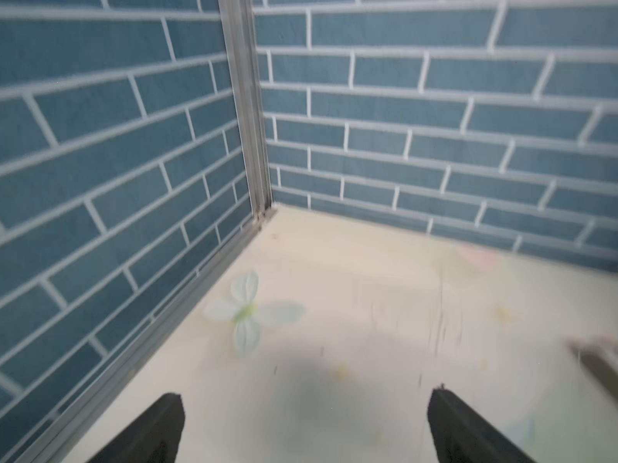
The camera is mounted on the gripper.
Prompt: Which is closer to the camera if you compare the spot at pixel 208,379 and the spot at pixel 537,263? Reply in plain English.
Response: I'd say the spot at pixel 208,379.

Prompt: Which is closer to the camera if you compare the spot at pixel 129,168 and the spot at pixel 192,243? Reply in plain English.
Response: I'd say the spot at pixel 129,168.

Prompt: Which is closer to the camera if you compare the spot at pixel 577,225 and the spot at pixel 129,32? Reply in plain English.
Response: I'd say the spot at pixel 129,32.

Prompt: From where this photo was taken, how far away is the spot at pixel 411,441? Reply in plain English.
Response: About 19.5 cm.

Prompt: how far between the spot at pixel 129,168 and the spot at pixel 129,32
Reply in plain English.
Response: About 12.1 cm.

